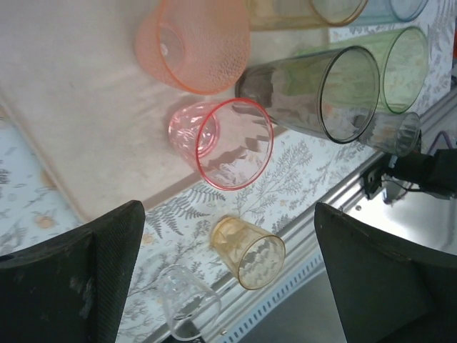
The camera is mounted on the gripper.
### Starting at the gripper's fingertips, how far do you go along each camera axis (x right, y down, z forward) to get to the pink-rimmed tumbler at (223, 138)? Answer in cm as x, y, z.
-0.4, -5.9, 19.4

